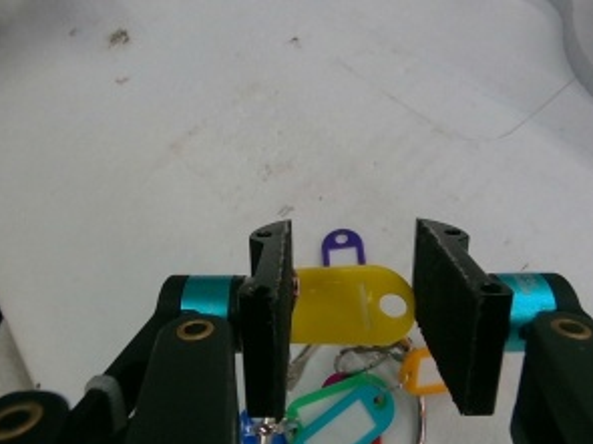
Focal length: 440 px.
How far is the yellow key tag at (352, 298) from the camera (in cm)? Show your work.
Actual span ~ 2.1 cm
Opposite edges: (352, 266), (352, 344)
Apparent span = 344 - 266 = 78 px
Distance = focal length * actual span / apparent span = 440 * 2.1 / 78 = 11.8 cm
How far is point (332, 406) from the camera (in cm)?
18.6
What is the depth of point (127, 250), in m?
0.260
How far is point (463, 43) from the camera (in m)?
0.286
